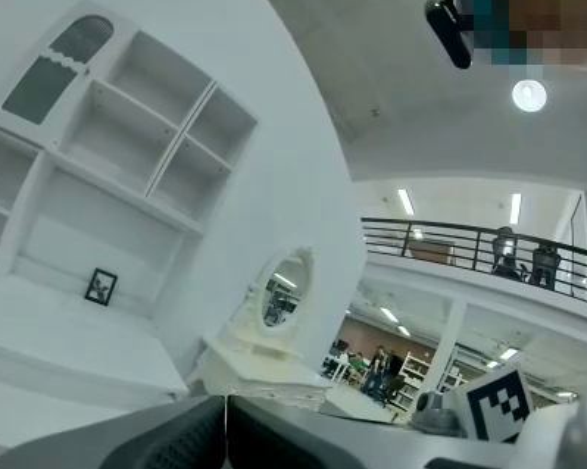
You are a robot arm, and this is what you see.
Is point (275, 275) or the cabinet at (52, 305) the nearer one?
cabinet at (52, 305)
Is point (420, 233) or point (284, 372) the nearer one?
point (284, 372)
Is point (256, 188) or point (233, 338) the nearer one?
point (233, 338)
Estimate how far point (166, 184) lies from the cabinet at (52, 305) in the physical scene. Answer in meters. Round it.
0.8
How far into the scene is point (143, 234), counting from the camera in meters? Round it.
1.0
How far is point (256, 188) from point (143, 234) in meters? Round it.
0.8
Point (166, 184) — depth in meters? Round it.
1.1
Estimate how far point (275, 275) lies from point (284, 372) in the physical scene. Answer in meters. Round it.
0.7
